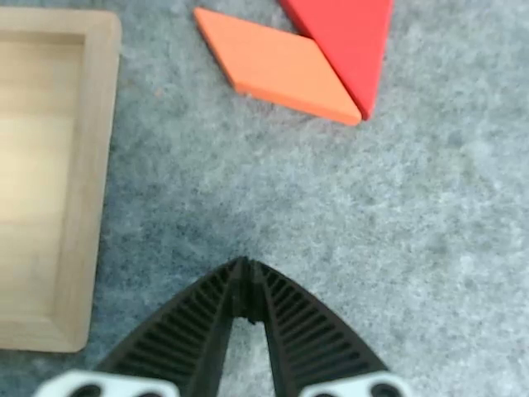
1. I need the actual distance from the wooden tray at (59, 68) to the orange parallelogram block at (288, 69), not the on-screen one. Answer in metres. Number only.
0.087
